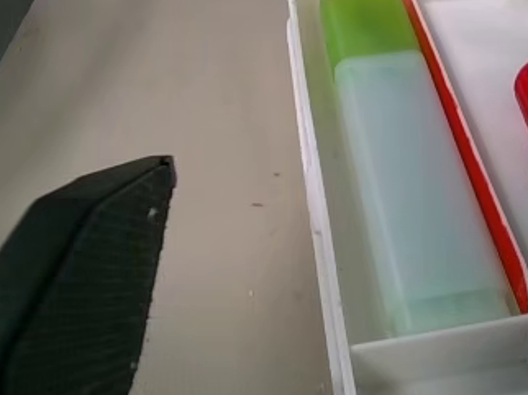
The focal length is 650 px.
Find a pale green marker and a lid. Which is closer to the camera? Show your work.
Pale green marker: at (440, 276), depth ≈ 14.7 cm
Lid: at (364, 20), depth ≈ 20.4 cm
Comparison: 14.7 < 20.4
Closer to the camera: pale green marker
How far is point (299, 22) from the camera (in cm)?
20.8
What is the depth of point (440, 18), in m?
0.221
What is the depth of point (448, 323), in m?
0.138
